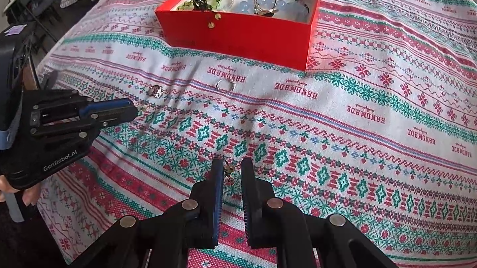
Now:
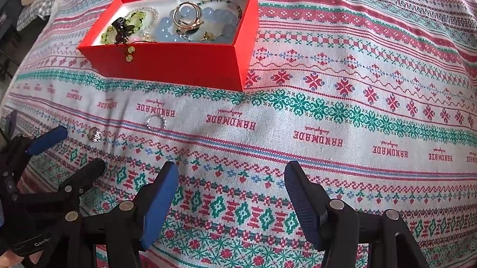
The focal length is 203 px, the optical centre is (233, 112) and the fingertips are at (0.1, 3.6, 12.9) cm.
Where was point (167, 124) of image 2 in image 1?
[236, 87]
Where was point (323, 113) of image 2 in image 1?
[369, 96]
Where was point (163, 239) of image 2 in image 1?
[223, 186]
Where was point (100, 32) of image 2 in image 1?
[177, 4]
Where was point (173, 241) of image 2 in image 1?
[233, 188]
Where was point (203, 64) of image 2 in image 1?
[280, 39]
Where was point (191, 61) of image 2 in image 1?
[270, 35]
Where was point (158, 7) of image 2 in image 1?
out of view
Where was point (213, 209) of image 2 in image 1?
[277, 159]
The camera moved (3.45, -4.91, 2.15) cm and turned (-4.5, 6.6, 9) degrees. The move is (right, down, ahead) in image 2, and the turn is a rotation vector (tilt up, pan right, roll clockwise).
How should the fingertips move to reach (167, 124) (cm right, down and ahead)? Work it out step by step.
Same point in image 1: (236, 87)
Lens distortion: small
Corrected for the turn = (236, 87) rotated by (4.5, -6.6, -9) degrees = (207, 72)
Shift in y = 72 - 124 = -52 px
Pixels from centre = 72 - 112 = -40 px
Depth = (focal length · move down - pixels from centre · move ahead) / shift = (203 · (-4.91) - (-40) · 2.15) / (-52) = (-996.73 - (-86)) / (-52) = -910.73 / (-52) = 17.5 cm
Right of the camera ≈ -5.9 cm
Down from the camera ≈ 1.0 cm
Offset = (right, down, depth) - fingertips = (-5.9, 1.0, 17.5) - (0.1, 3.6, 12.9) = (-6.0, -2.6, 4.6) cm
Between the fingers? no
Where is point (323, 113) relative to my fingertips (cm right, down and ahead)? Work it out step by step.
Same point in image 1: (369, 96)
Lens distortion: too large to triangulate
Depth ≈ 15.5 cm
Right of the camera ≈ 7.4 cm
Down from the camera ≈ 0.0 cm
Offset = (right, down, depth) - fingertips = (7.4, 0.0, 15.5) - (0.1, 3.6, 12.9) = (7.3, -3.6, 2.6) cm
Between the fingers? no
